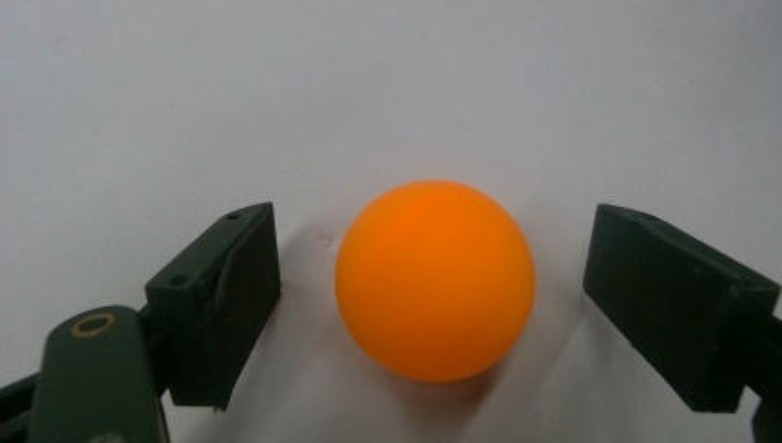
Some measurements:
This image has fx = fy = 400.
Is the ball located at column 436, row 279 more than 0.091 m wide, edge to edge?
no
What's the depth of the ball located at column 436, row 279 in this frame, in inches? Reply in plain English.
Measured from the camera, the ball located at column 436, row 279 is 2.7 in away.
